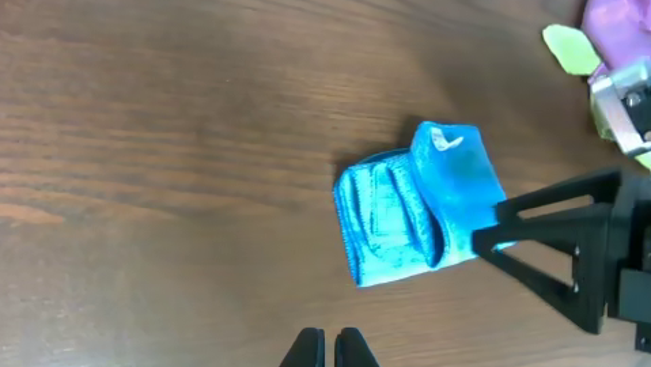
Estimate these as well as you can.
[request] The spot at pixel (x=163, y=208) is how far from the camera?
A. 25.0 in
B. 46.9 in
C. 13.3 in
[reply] C
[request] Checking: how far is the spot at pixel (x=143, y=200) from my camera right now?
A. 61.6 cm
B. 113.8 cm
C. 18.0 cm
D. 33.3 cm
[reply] D
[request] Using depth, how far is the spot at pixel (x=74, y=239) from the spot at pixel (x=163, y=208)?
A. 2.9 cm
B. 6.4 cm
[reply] B
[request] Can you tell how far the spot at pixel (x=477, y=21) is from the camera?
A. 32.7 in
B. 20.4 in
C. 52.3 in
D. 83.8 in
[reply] B
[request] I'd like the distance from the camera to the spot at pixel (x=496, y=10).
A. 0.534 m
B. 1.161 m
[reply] A
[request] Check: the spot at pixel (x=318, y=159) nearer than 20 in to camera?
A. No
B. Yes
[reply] B
